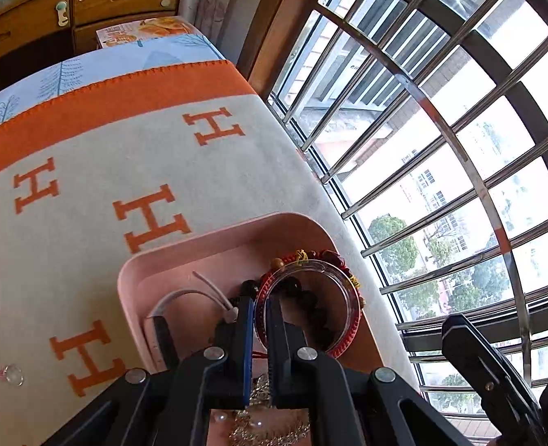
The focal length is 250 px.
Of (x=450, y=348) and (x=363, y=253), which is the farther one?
(x=363, y=253)

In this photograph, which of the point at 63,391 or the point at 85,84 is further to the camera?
the point at 85,84

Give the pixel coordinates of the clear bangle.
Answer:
[337,291]

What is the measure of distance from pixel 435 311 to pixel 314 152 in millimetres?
572

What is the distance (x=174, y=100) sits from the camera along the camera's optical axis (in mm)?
218

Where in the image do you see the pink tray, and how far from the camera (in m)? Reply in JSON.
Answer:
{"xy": [215, 233], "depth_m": 0.134}

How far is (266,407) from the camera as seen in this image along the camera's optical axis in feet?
0.431

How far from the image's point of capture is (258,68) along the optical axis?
653 millimetres

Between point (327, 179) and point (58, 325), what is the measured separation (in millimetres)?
679

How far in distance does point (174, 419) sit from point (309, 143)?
732mm

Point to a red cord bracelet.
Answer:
(349,332)

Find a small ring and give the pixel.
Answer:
(11,374)

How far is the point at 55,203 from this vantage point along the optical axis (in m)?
0.139

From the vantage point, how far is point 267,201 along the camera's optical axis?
207 mm

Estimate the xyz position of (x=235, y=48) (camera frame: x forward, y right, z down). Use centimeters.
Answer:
(66.4, -11.0, -56.7)

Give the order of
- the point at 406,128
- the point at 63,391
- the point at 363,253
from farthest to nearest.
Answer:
the point at 363,253 → the point at 406,128 → the point at 63,391

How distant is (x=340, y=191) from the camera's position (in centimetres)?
71.9

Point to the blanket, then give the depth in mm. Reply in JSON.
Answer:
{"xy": [100, 176], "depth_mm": 162}

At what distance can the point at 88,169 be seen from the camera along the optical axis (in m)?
0.160

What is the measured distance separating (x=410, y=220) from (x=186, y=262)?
512 mm

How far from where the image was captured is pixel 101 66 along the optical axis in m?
0.208

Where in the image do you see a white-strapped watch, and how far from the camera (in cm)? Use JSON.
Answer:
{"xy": [164, 341], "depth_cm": 12.0}

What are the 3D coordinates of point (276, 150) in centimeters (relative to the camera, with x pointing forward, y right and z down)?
(23.5, 0.3, -6.9)
